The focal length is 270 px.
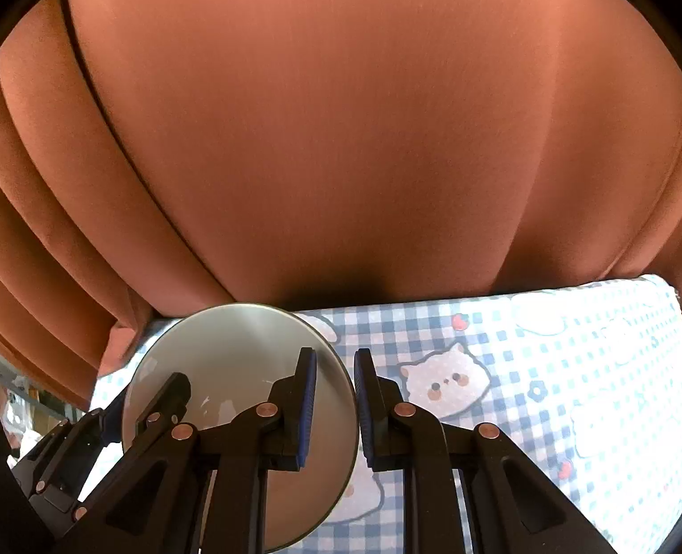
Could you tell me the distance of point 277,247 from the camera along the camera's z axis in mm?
256

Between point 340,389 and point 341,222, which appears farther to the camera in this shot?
point 341,222

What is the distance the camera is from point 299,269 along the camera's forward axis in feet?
0.931

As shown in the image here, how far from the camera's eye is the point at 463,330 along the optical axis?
0.303 meters

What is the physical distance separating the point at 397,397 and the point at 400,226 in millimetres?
185

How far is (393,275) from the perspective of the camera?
0.992 ft

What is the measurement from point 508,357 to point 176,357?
32.8 centimetres

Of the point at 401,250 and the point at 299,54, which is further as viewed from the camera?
the point at 401,250

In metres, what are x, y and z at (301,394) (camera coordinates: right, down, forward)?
(-0.013, 0.039, 0.084)

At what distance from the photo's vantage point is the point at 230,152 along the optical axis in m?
0.172

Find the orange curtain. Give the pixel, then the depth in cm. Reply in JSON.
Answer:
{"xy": [357, 161], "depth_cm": 19.0}

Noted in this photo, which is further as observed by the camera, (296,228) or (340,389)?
(296,228)

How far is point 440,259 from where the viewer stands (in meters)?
0.283

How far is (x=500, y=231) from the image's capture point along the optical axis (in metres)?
0.250

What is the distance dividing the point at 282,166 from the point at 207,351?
13.7cm

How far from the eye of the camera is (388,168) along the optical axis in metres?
0.195

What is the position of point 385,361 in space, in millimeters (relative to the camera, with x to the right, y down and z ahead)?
(49, 92, 289)

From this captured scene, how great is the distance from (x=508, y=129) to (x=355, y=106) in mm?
120
